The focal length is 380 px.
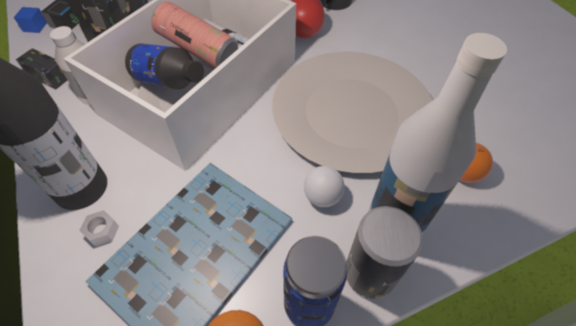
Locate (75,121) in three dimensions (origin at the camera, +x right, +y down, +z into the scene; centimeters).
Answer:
(-35.4, -6.9, 63.8)

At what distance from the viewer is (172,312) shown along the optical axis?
0.455m

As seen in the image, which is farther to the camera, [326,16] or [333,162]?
[326,16]

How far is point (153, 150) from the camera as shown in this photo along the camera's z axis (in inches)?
23.74

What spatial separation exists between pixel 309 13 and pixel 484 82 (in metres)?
0.473

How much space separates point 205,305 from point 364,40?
56.8 centimetres

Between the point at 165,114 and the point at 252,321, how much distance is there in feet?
0.882

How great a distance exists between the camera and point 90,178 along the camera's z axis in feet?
1.712

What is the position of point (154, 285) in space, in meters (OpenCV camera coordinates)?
(-0.165, 0.151, 0.473)

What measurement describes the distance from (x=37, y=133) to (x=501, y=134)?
2.147 ft

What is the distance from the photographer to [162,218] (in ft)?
1.723

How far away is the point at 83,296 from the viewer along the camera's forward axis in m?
0.475

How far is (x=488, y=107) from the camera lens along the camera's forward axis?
2.158 ft

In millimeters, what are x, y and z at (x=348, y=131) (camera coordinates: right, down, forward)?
(97, -51, 622)

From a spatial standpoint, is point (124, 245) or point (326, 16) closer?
point (124, 245)

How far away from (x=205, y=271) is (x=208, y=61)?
0.301m

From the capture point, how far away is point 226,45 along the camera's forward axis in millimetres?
557

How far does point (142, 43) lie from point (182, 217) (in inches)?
12.49

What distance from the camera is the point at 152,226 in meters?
0.518

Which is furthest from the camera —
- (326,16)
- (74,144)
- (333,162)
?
(326,16)

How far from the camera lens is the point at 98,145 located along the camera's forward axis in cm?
60.9

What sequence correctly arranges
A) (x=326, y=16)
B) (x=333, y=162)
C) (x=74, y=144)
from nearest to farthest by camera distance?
(x=74, y=144) → (x=333, y=162) → (x=326, y=16)
